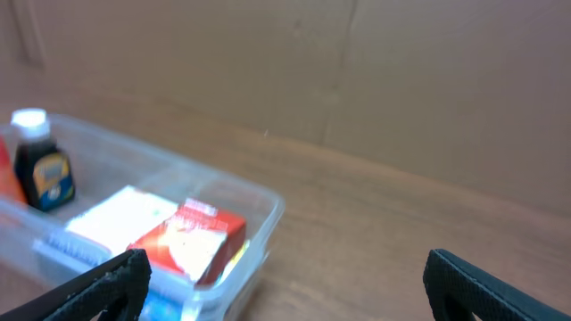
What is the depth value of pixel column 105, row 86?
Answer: 77.6 cm
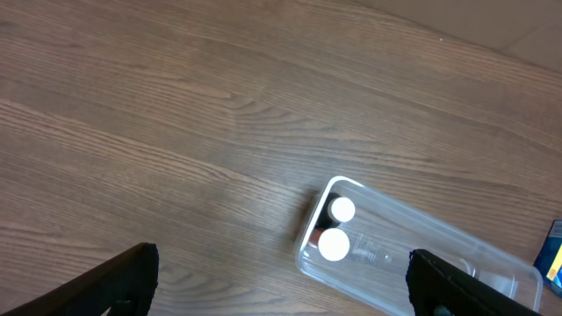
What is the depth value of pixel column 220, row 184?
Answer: 44.5 cm
